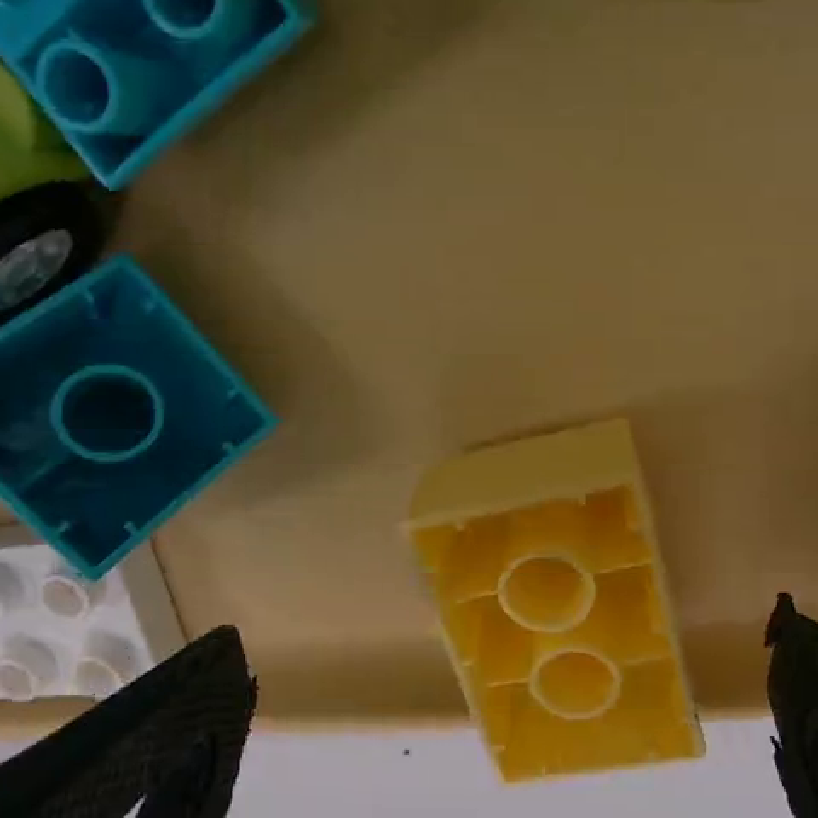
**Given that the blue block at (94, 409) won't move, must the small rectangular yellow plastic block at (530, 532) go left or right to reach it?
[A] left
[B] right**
[A] left

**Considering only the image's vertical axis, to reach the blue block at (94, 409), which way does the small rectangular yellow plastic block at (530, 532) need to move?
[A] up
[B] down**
[A] up

